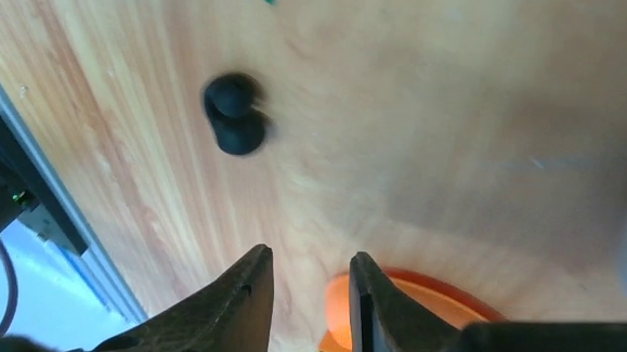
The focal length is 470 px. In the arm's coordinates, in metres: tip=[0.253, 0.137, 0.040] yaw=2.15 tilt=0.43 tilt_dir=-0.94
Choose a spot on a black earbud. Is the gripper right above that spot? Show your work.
Black earbud: pixel (232, 93)
Spot straight below the gripper: (343, 197)
Gap right in the image ≈ -0.035 m
Gap up in the image ≈ 0.038 m
Image right, in the arm's axes = (cos(yaw), sin(yaw)) = (cos(2.15), sin(2.15)) = (-0.547, 0.837)
Image up, in the arm's axes = (-sin(yaw), cos(yaw)) = (-0.837, -0.547)
Move = gap right × image right + gap up × image up = -0.035 × (-0.547, 0.837) + 0.038 × (-0.837, -0.547) = (-0.013, -0.050) m
Goal = tip + move = (0.253, 0.137) + (-0.013, -0.050) = (0.240, 0.087) m
Length of the move = √((-0.013)² + (-0.050)²) = 0.052 m
Lined up (within 0.02 m)? 0.052 ≥ 0.02, so no
